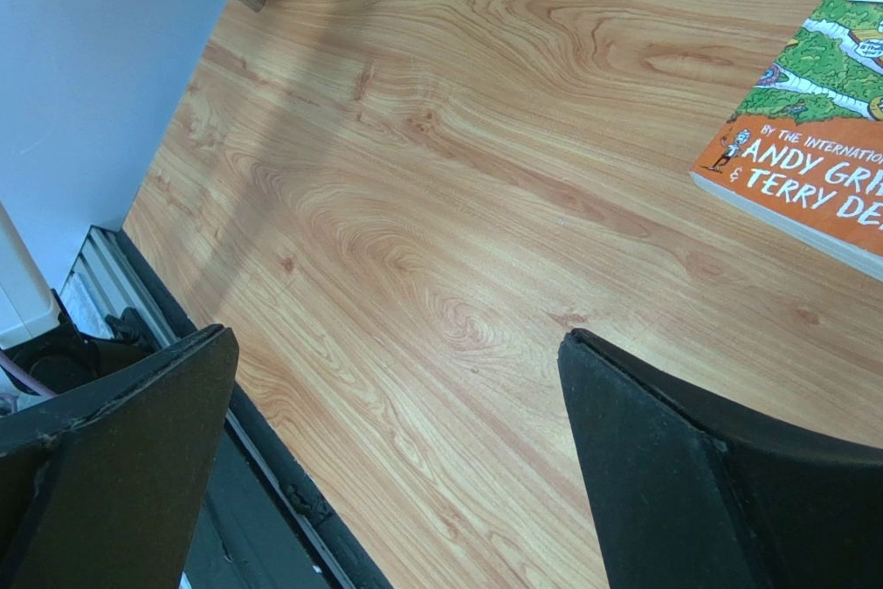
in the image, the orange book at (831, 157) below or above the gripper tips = above
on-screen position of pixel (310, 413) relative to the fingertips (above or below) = below
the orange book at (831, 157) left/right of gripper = right
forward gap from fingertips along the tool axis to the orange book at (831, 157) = 10 cm
